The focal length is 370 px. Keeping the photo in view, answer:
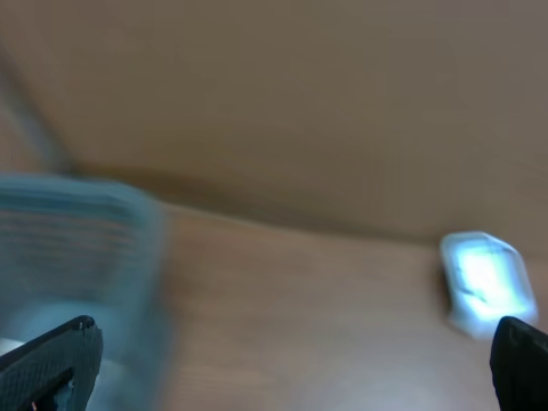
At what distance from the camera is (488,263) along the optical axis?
1.762 feet

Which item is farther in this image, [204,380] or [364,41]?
[204,380]

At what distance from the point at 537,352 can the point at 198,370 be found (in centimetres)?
52.8

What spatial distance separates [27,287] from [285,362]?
410mm

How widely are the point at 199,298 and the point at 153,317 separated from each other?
14.4 cm

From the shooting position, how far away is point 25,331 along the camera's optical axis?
1.855 ft

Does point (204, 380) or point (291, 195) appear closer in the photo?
point (204, 380)

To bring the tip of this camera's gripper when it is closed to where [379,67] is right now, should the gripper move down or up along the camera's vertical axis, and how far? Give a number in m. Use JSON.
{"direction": "up", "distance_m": 0.193}

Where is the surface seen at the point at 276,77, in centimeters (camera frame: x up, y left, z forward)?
(15.9, -0.4, 46.1)

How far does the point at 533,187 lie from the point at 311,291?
36.5 cm

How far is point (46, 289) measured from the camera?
1.931ft

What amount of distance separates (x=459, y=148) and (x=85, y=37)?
50.6 centimetres

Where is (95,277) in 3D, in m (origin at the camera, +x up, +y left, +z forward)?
(-0.104, 0.256, 0.543)

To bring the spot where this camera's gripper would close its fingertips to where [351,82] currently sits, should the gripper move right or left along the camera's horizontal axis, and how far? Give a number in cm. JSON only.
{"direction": "right", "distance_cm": 9.0}

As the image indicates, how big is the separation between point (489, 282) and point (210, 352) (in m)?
0.422

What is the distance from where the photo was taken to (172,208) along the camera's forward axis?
0.713 metres

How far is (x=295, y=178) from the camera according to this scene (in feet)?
1.956

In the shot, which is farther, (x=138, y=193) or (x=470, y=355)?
(x=470, y=355)

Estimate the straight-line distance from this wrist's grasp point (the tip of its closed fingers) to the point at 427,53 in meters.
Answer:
0.399

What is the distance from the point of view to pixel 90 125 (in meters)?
0.596

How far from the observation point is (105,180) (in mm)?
704

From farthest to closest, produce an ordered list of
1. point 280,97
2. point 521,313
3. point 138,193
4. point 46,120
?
point 46,120, point 521,313, point 280,97, point 138,193

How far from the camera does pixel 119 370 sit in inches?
13.65

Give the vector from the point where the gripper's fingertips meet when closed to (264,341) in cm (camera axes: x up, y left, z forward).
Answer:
(-17.0, 1.7, 45.8)

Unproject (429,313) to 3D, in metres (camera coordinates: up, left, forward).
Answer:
(-0.171, -0.247, 0.574)

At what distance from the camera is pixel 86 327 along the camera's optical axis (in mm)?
90

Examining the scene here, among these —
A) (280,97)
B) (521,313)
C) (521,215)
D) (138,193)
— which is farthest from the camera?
(521,215)
